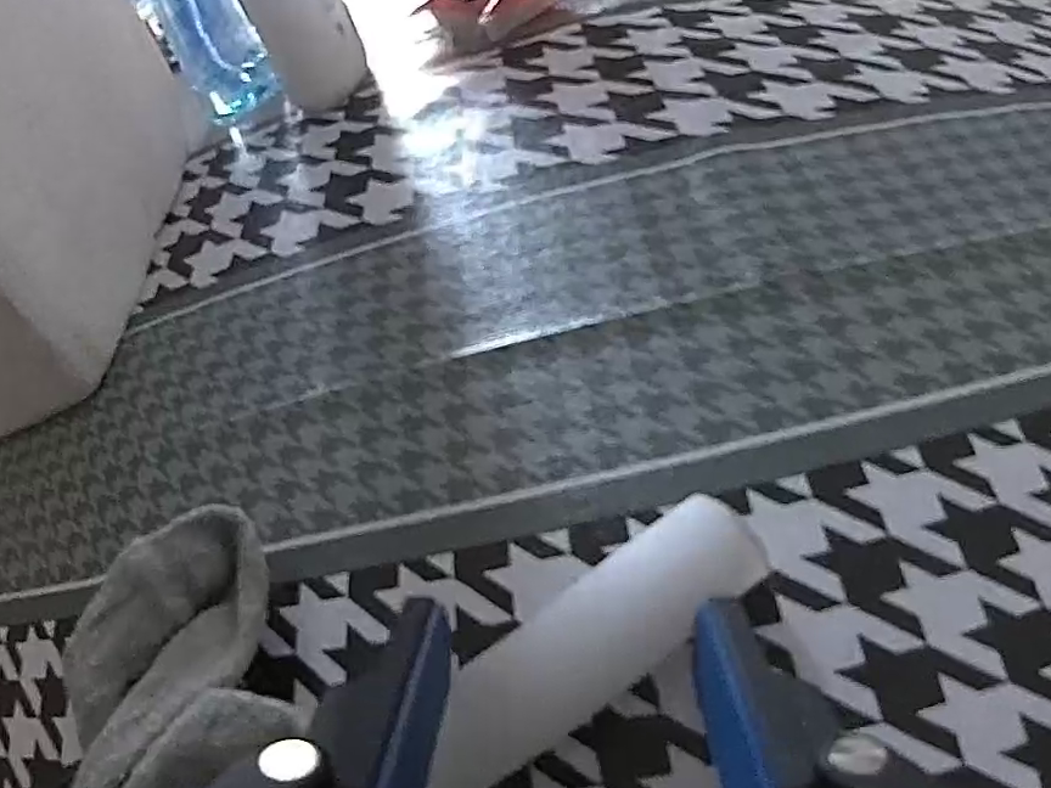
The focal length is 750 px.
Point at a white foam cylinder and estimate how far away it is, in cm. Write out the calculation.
Location: (605, 635)
Edges: (537, 615), (605, 704)
Apparent span = √((605 − 537)² + (704 − 615)²) = 112 px
True span ≈ 1.9 cm
Distance = focal length × true span ÷ apparent span = 750 × 1.9 ÷ 112 = 12.7 cm
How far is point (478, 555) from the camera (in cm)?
14.9
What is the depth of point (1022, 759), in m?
0.098
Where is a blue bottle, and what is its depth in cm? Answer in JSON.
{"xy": [197, 24], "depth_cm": 29.1}
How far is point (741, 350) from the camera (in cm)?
16.3
